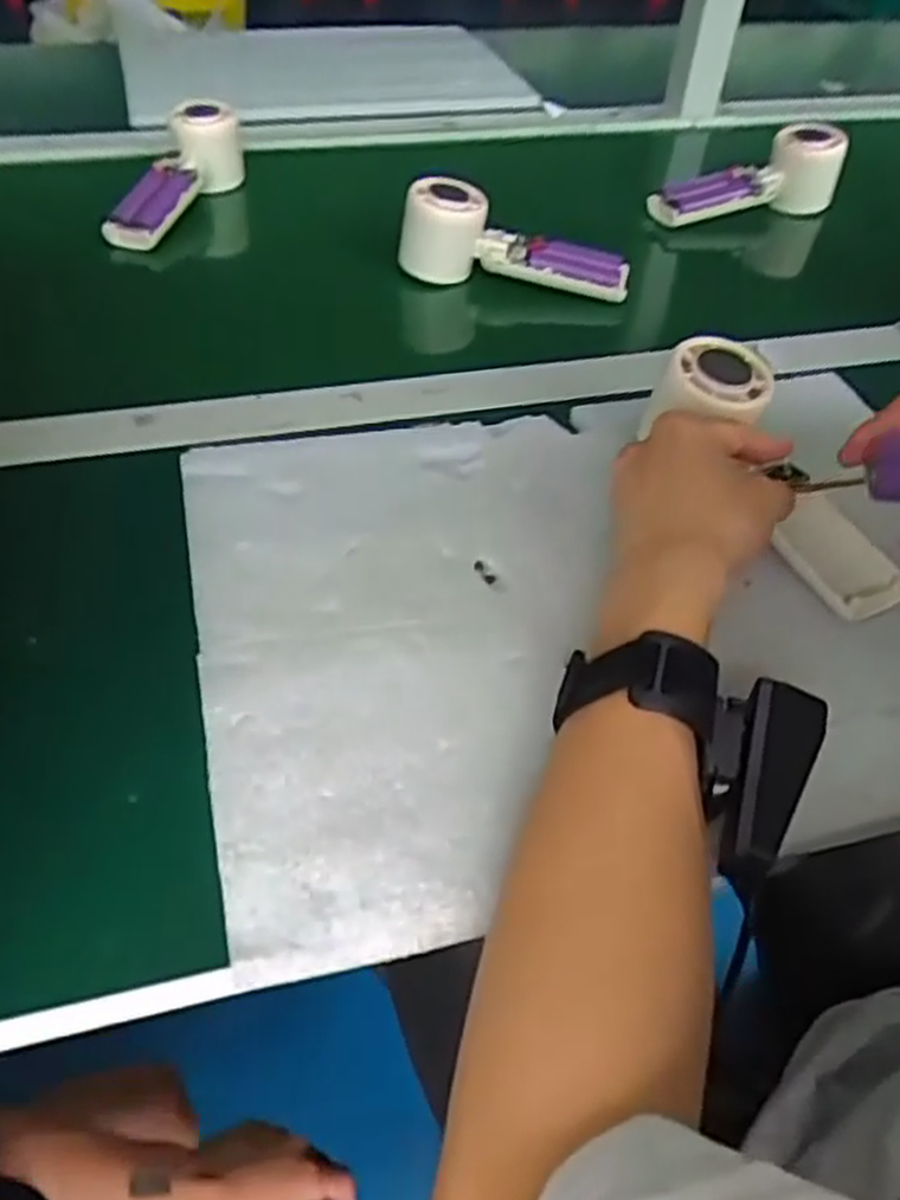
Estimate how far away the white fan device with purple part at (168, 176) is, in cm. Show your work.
Edges: (228, 106), (135, 252)
True span ~ 13.2 cm
Span in the image = sqrt((228 - 135)**2 + (252 - 106)**2) = 173 px
Focal length ~ 900 px
Depth = focal length * true span / span in the image = 900 * 13.2 / 173 = 68.7 cm
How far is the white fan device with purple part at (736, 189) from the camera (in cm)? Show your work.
Edges: (649, 196), (839, 178)
True span ~ 15.6 cm
Span in the image = sqrt((839 - 649)**2 + (196 - 178)**2) = 191 px
Depth = focal length * true span / span in the image = 900 * 15.6 / 191 = 73.5 cm
